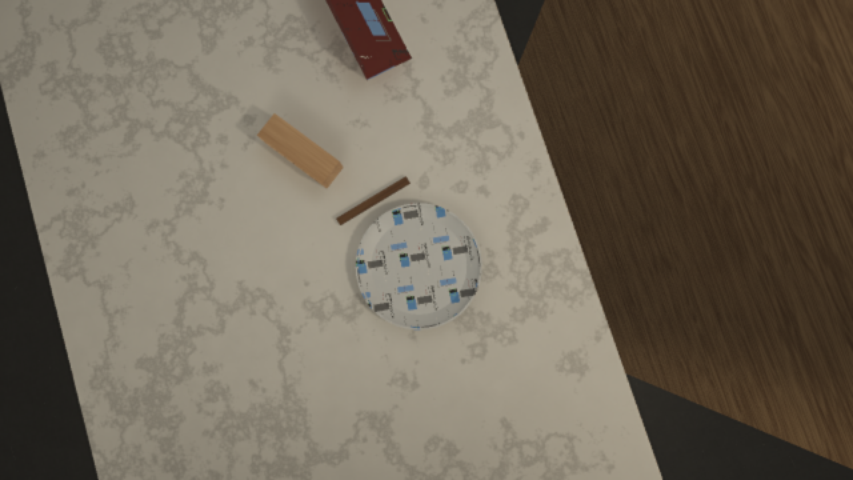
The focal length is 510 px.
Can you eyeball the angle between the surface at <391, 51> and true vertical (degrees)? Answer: approx. 50°
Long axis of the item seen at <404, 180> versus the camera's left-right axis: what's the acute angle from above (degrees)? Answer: approx. 32°
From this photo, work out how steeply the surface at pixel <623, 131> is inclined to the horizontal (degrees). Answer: approx. 90°
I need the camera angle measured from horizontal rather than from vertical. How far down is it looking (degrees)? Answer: approx. 84°
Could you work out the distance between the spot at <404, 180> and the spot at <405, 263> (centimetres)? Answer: approx. 10.2 cm
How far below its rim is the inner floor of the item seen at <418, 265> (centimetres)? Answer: approx. 1.1 cm
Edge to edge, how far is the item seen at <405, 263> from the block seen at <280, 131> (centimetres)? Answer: approx. 7.3 cm
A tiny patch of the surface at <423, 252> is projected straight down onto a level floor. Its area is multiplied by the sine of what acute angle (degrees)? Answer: approx. 90°
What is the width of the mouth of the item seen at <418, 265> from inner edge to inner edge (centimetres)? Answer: approx. 14.7 cm
